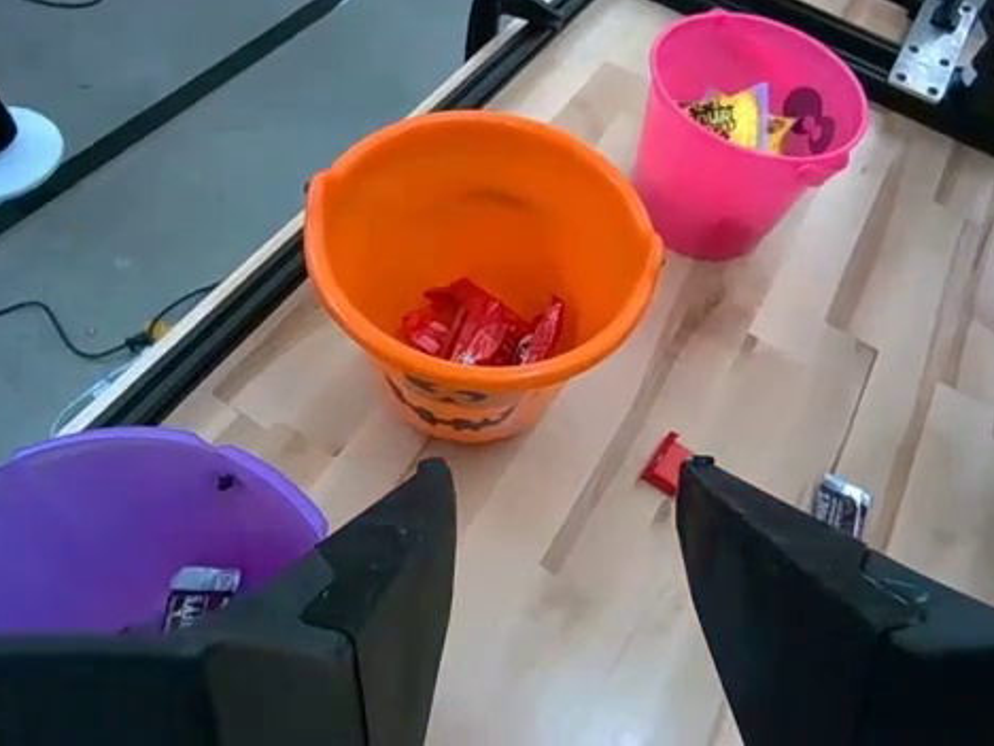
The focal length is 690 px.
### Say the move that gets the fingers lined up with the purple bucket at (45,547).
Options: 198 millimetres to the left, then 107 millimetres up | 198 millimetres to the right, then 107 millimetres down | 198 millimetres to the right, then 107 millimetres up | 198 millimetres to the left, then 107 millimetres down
198 millimetres to the left, then 107 millimetres down

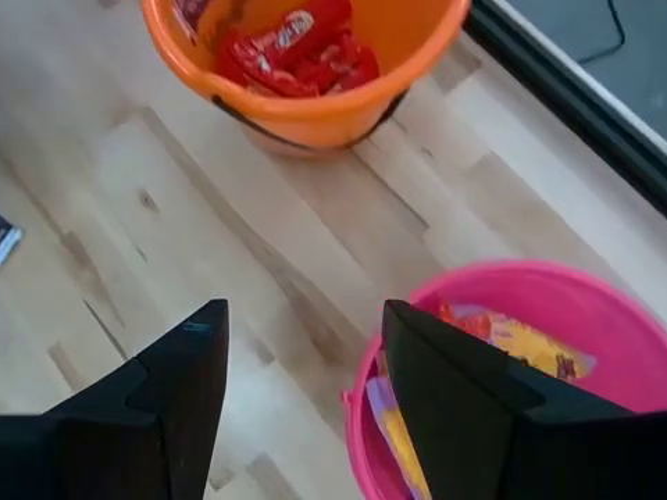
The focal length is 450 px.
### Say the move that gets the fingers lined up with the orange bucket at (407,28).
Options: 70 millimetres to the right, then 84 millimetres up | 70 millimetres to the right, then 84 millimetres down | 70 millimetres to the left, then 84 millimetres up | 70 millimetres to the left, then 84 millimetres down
70 millimetres to the right, then 84 millimetres up

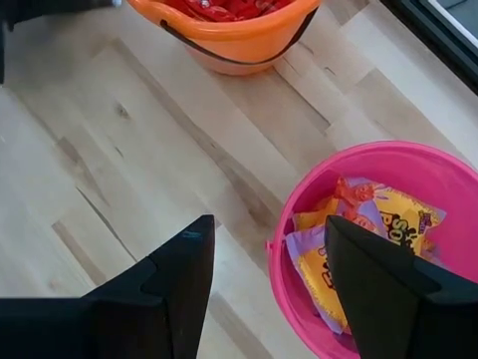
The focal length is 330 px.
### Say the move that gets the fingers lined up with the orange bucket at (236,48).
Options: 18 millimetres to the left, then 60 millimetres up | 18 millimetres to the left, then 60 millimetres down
18 millimetres to the left, then 60 millimetres up

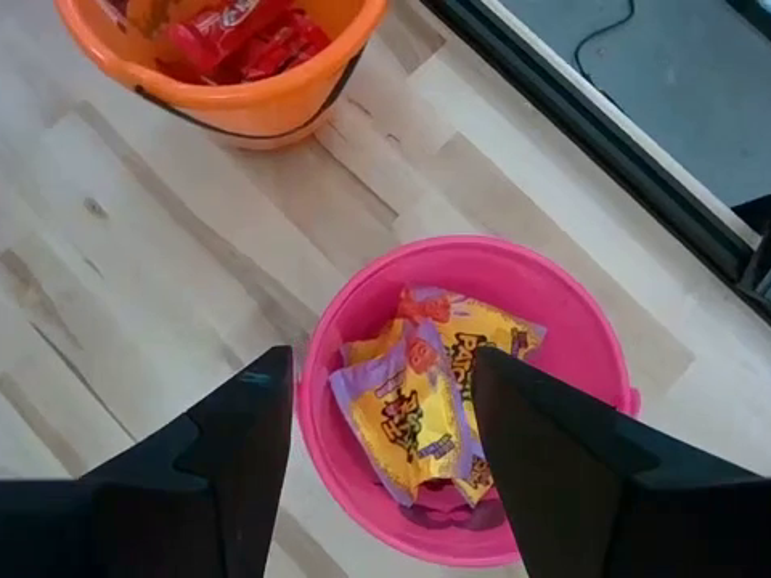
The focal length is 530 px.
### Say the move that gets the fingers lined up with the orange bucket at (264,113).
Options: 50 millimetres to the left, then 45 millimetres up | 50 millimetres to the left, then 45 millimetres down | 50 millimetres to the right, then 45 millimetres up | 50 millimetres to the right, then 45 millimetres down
50 millimetres to the left, then 45 millimetres up

